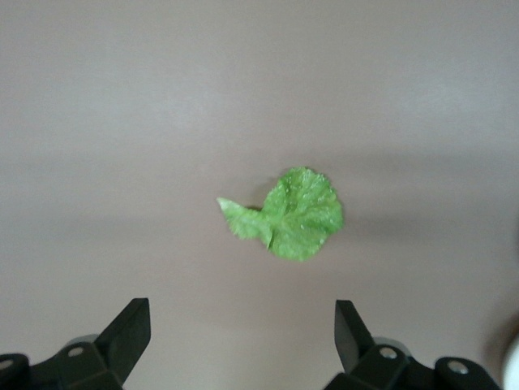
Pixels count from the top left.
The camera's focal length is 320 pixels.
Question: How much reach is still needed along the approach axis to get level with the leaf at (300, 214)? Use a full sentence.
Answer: Depth-wise, along the approach, the leaf at (300, 214) lies in front of the fingers by 10.5 inches.

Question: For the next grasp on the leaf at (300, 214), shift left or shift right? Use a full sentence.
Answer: Horizontally, the leaf at (300, 214) is offset from the gripper to the right.

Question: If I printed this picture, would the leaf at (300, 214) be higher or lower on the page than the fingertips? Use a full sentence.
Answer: The leaf at (300, 214) is higher in the picture.

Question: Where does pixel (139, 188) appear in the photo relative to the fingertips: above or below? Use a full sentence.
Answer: In the photo, pixel (139, 188) is above the fingertips.

